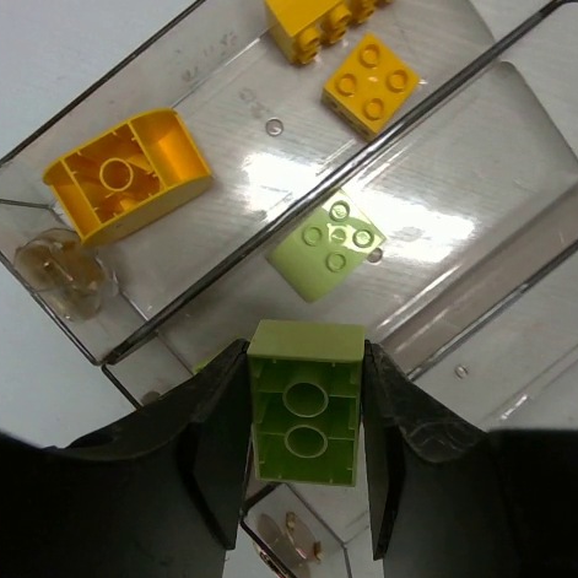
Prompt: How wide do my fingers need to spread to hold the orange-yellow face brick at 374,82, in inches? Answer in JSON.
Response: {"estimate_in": 1.2}

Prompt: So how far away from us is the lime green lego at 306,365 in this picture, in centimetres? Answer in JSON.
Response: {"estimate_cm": 13.8}

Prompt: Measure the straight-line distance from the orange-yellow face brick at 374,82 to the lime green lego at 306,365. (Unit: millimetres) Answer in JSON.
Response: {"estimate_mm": 140}

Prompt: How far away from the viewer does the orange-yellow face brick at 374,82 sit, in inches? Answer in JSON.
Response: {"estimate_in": 8.4}

